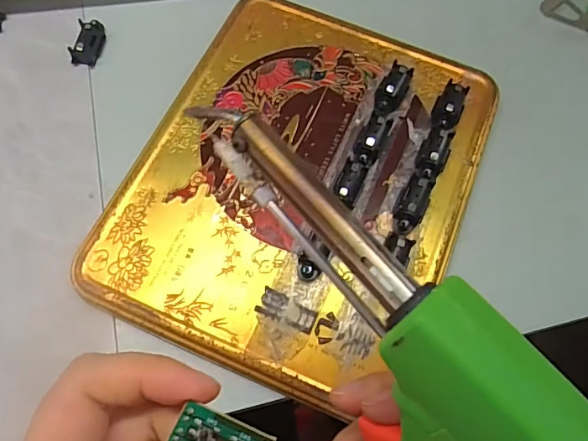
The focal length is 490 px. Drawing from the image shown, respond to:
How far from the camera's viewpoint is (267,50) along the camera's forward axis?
329 mm

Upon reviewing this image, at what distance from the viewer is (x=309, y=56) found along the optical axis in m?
0.327

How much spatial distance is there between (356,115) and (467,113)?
0.073 metres

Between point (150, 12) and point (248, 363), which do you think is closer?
point (248, 363)

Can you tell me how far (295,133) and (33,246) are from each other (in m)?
0.169

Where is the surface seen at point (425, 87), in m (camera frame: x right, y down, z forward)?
(0.088, -0.088, 0.322)

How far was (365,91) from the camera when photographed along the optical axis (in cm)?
31.8

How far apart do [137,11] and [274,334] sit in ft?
0.843

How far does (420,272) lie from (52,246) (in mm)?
214

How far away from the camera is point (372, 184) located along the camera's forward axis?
29.7cm

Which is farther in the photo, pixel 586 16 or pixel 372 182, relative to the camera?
pixel 586 16

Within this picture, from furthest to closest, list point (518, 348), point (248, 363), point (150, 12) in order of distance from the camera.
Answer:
point (150, 12) > point (248, 363) > point (518, 348)

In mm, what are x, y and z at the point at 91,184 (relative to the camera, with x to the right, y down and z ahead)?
(-125, -23, 309)

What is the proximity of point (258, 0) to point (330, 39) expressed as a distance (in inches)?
2.36

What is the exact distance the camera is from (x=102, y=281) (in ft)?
0.897

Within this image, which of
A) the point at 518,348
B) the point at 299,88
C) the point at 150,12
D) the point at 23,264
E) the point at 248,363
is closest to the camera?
the point at 518,348

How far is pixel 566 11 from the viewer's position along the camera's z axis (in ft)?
1.150

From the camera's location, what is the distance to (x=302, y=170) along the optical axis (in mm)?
159

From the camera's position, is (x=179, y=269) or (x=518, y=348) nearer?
(x=518, y=348)

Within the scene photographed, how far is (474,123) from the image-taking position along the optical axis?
0.312 m

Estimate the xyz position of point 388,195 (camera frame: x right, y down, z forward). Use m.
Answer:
(0.057, -0.015, 0.293)

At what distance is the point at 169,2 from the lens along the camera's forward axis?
360 mm
